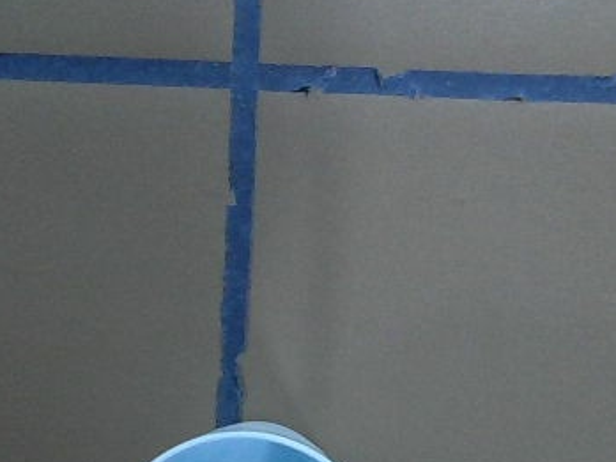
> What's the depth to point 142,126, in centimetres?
30.0 cm
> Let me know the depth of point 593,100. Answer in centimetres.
30.1 cm
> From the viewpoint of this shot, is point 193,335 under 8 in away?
no
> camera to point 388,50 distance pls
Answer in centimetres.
30.2 cm
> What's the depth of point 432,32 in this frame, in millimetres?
302 mm
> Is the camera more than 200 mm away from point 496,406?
yes
